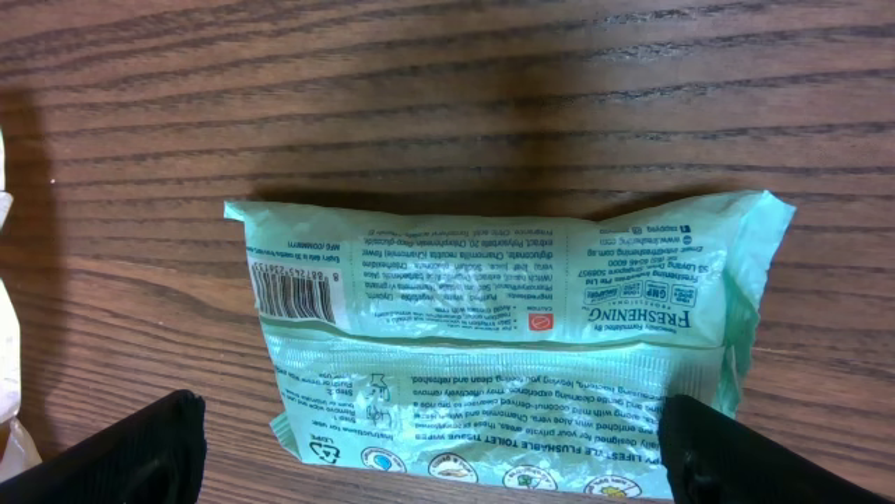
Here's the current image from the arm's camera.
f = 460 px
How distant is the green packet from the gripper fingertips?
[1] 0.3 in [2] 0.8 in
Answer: [2]
